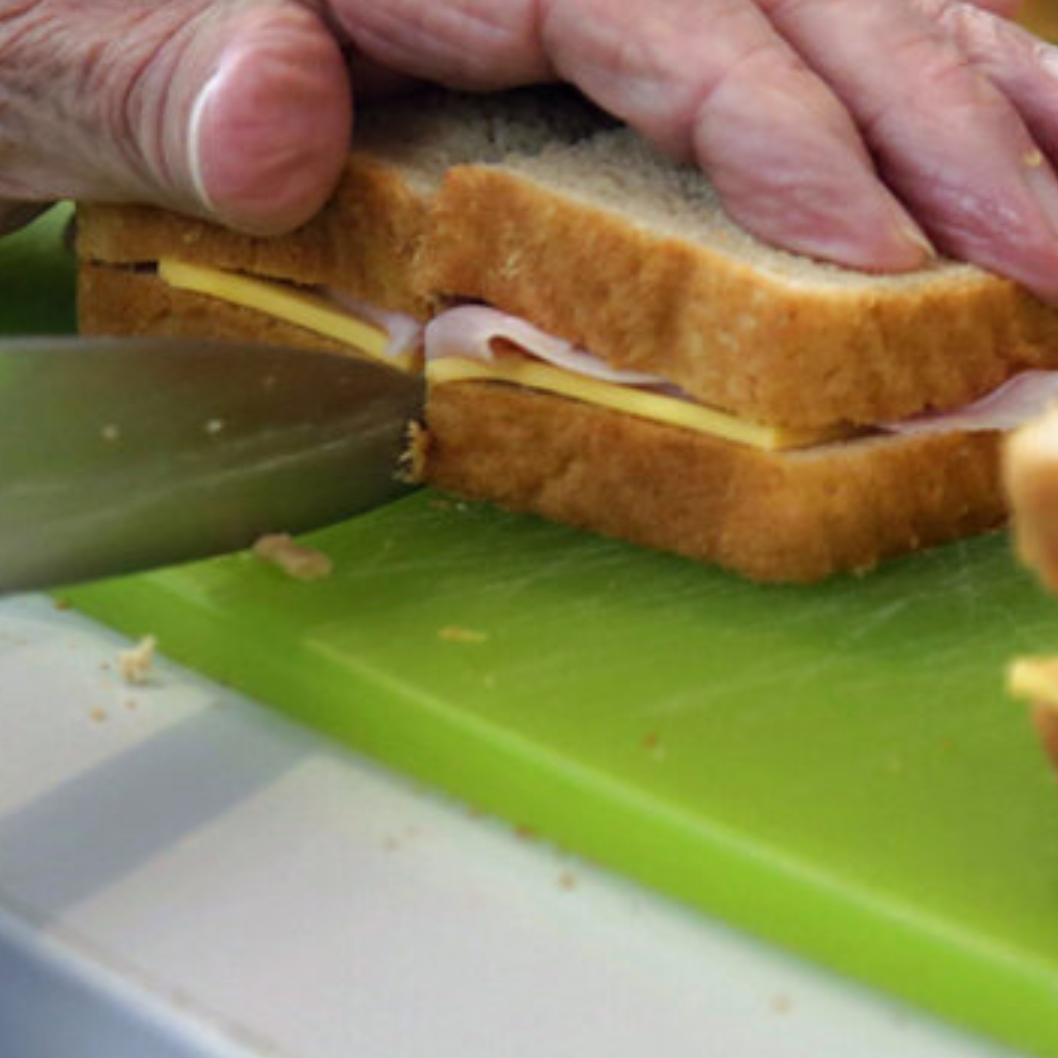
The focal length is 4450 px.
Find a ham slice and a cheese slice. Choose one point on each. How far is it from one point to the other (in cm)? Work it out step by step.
Ham slice: at (565, 354), depth ≈ 52.7 cm
Cheese slice: at (468, 372), depth ≈ 53.3 cm
Difference in the image plane ≈ 1.1 cm
Depth difference = 53.3 − 52.7 = 0.6 cm
Total distance = √(difference in the image plane² + depth difference²) = √(1.1² + 0.6²) = 1.3 cm
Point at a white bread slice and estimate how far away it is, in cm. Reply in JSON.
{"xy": [697, 266], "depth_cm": 50.9}
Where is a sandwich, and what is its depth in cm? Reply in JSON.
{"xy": [667, 330], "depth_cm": 51.7}
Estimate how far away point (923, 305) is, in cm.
50.5
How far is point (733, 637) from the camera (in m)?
0.51
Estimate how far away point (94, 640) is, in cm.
52.2
